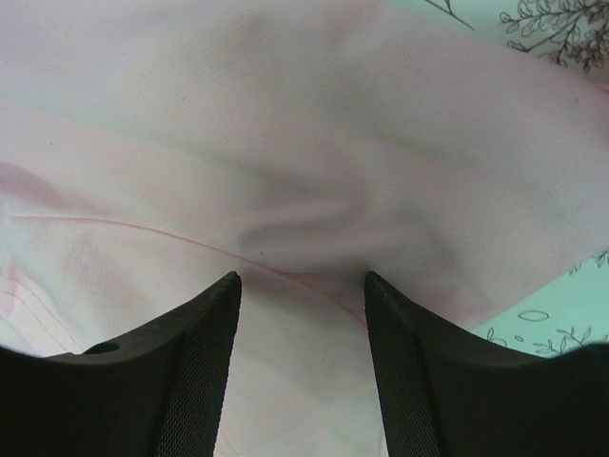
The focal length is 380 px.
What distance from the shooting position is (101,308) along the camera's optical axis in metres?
0.181

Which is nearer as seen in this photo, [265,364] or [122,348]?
[122,348]

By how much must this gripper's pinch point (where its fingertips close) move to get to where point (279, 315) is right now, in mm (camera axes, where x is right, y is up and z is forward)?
(-10, -18, 17)

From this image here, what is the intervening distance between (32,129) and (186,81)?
0.251ft

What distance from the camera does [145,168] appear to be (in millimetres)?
151

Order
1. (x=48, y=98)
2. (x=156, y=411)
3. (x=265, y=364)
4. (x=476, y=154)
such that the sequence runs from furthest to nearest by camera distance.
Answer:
(x=265, y=364) → (x=48, y=98) → (x=476, y=154) → (x=156, y=411)

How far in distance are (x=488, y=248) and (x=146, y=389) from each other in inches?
4.69

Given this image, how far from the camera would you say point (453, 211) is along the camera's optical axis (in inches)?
5.24

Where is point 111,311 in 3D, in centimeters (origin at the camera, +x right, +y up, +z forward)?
(-9.4, -3.8, 18.1)

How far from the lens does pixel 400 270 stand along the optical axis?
147 millimetres

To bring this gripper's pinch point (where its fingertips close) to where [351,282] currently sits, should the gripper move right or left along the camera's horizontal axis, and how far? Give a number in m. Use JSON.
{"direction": "right", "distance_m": 0.021}

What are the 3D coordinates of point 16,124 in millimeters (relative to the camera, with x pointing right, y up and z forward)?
(-122, 46, 156)

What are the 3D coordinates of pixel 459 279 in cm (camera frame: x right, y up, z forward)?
(5.9, -1.8, 14.3)

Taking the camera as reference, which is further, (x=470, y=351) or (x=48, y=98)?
(x=48, y=98)

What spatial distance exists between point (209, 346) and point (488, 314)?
11.0cm

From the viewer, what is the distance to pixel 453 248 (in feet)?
0.453

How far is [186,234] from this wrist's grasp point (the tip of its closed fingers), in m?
0.053

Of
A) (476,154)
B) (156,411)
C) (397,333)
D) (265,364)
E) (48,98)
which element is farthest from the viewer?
(265,364)

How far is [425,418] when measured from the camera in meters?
0.073

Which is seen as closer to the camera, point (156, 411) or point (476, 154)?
point (156, 411)

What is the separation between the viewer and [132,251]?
0.169 metres

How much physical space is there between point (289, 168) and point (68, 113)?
3.67 inches

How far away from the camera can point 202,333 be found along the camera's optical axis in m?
0.094

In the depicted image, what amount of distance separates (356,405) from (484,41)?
16.1 centimetres

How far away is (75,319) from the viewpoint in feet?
0.611

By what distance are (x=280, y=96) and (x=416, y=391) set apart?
10.2cm

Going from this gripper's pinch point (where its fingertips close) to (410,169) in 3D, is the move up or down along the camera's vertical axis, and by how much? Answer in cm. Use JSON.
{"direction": "up", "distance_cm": 4.1}
